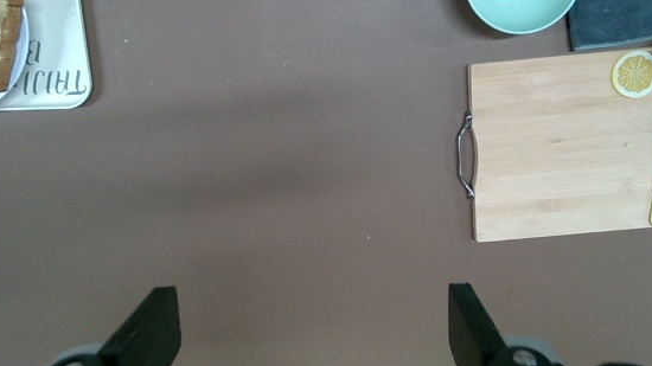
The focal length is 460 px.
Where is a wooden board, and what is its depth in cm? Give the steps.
Pixel: (570, 149)
Endpoints: (590, 54), (603, 230)
Apparent size = √((603 − 590)² + (230 − 54)²) = 176 px
Actual size ≈ 23.3 cm
Distance from the camera = focal length × actual size / apparent size = 460 × 23.3 / 176 = 60.9 cm
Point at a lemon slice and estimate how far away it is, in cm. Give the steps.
Pixel: (635, 72)
Endpoints: (635, 50), (635, 97)
Apparent size = 97 − 50 = 47 px
Actual size ≈ 5.8 cm
Distance from the camera = focal length × actual size / apparent size = 460 × 5.8 / 47 = 56.8 cm
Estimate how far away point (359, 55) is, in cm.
56.7
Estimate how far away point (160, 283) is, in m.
0.629
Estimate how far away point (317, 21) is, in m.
0.559
